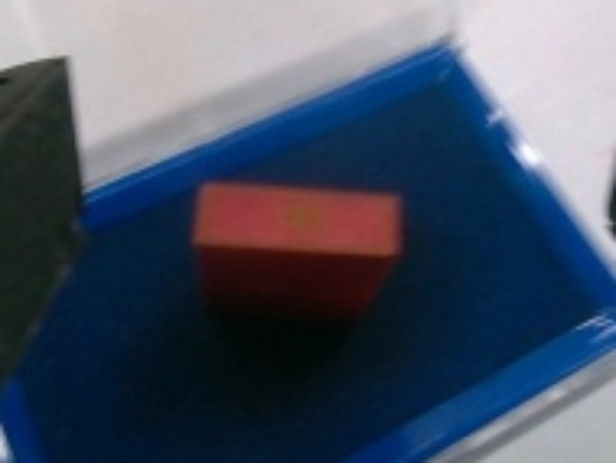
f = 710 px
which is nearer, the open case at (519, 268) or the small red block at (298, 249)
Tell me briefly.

It looks like the small red block is nearer.

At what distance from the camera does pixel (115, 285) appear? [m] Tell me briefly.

Approximately 0.151 m.

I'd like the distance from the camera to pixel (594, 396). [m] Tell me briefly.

I'd estimate 0.164 m.

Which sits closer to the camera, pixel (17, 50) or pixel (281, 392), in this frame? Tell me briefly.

The closer one is pixel (281, 392).

